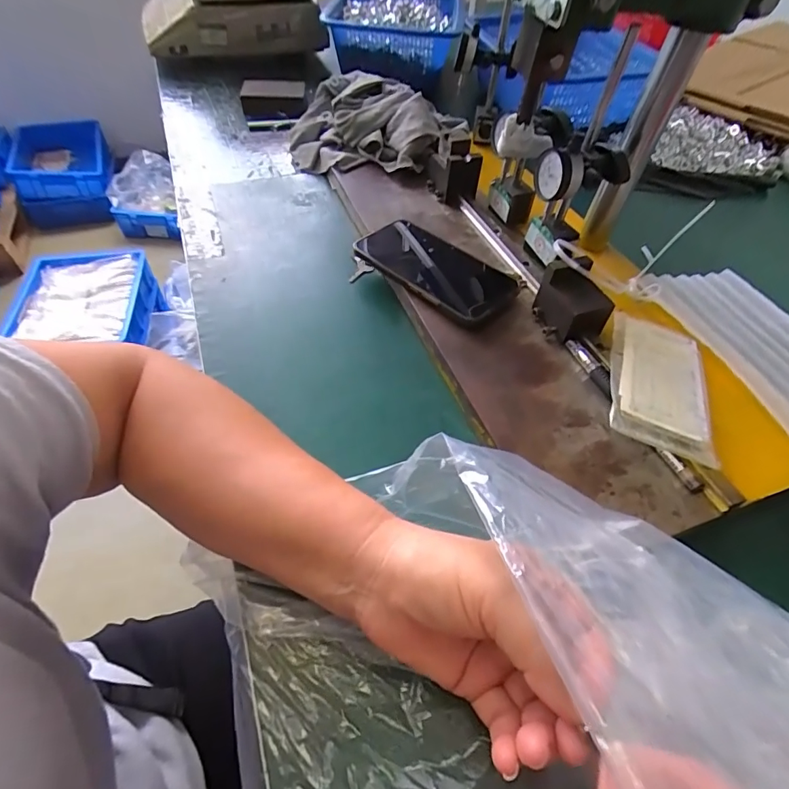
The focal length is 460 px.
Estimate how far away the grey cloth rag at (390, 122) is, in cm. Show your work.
Edge pixels: (289, 130), (469, 127)
True span ≈ 23.7 cm
Apparent span = √((469 - 289)² + (130 - 127)²) = 180 px
Depth = focal length · true span / apparent span = 460 · 23.7 / 180 = 60.6 cm
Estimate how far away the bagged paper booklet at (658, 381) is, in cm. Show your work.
Edge pixels: (618, 312), (718, 468)
True span ≈ 14.4 cm
Apparent span = √((718 - 618)² + (468 - 312)²) = 185 px
Depth = focal length · true span / apparent span = 460 · 14.4 / 185 = 35.8 cm
